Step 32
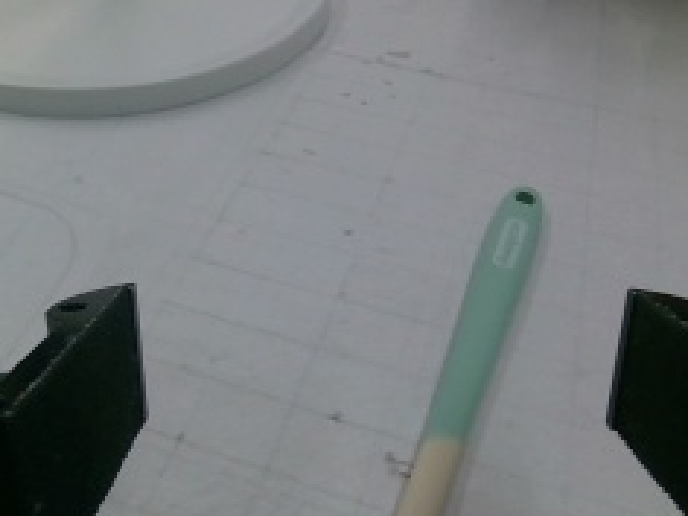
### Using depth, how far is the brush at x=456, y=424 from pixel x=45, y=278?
129 millimeters

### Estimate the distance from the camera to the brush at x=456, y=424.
165 millimeters

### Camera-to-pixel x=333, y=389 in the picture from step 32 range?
171 millimeters

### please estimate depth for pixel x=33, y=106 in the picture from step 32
244 millimeters

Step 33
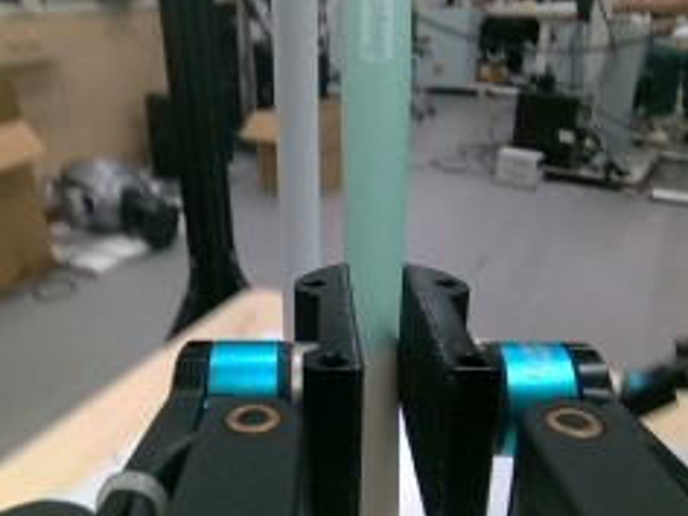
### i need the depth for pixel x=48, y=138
2659 millimeters

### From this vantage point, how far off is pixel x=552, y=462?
63 millimeters

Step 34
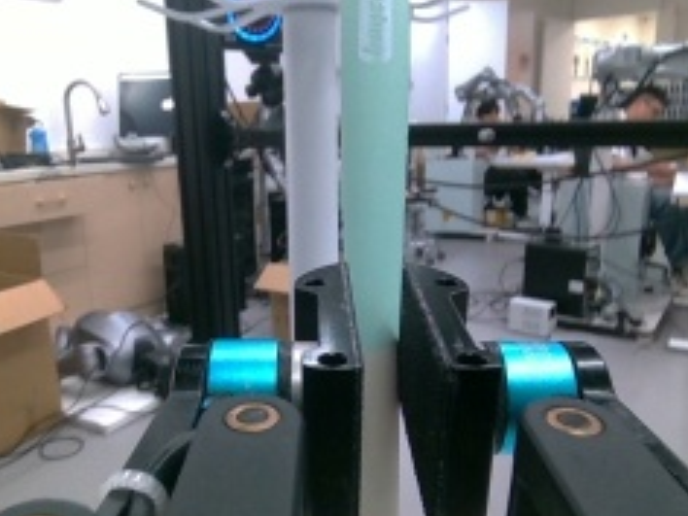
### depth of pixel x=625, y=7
4701 millimeters

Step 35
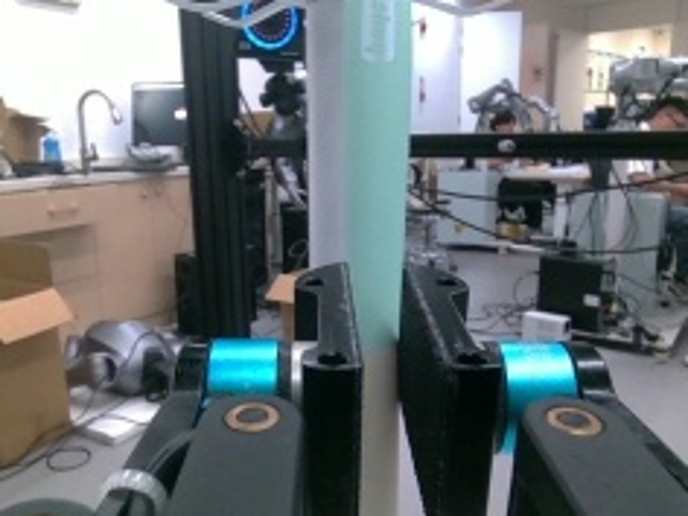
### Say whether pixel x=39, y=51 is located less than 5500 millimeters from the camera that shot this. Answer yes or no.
yes

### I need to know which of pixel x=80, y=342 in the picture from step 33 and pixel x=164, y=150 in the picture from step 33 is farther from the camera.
pixel x=164, y=150 in the picture from step 33

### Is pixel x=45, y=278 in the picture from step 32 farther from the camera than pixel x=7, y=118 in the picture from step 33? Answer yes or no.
no

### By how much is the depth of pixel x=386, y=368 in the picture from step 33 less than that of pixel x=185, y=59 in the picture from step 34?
1168 millimeters

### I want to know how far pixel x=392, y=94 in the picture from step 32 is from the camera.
272 millimeters

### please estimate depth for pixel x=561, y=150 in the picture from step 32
254 millimeters

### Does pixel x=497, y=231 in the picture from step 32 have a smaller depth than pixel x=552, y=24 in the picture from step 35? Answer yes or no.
yes

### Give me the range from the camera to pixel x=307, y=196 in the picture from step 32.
224 millimeters

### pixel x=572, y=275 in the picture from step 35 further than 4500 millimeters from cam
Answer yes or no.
no

